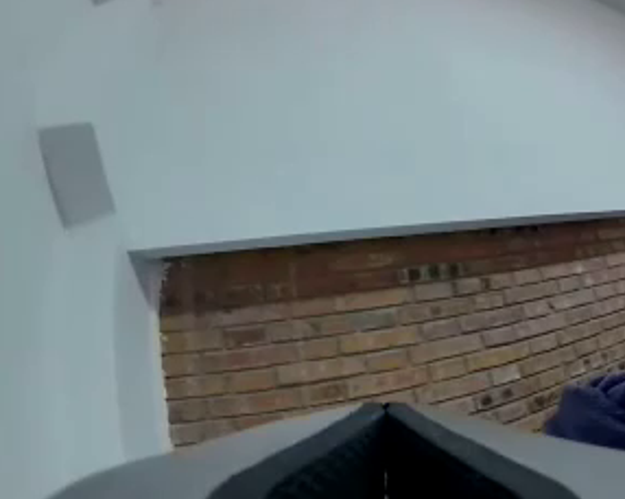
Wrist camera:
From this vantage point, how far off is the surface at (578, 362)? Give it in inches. approx. 34.0 inches
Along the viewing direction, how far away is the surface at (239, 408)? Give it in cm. approx. 83.0 centimeters
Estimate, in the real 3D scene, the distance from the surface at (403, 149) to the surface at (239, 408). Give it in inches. approx. 33.1 inches
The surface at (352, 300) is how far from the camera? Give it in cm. approx. 92.6 centimeters
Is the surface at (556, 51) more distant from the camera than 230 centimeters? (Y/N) N
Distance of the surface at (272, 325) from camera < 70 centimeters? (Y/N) N
